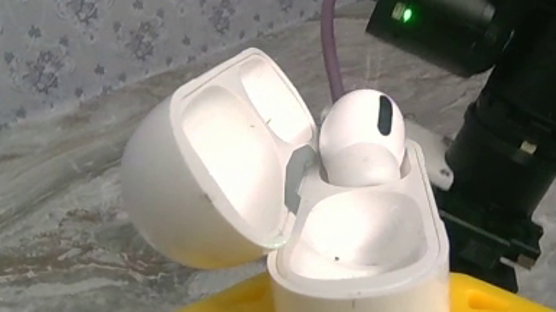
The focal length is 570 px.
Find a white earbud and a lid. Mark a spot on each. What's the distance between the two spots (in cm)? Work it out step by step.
White earbud: pixel (363, 139), depth ~ 9.0 cm
Lid: pixel (210, 161), depth ~ 5.9 cm
Difference in the image plane ~ 1.6 cm
Depth difference = 9.0 - 5.9 = 3.1 cm
Straight-line distance = sqrt(difference in the image plane**2 + depth difference**2) = sqrt(1.6**2 + 3.1**2) = 3.5 cm
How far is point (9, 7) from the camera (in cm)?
55.1
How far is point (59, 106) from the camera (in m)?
0.61
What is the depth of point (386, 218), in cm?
7.4
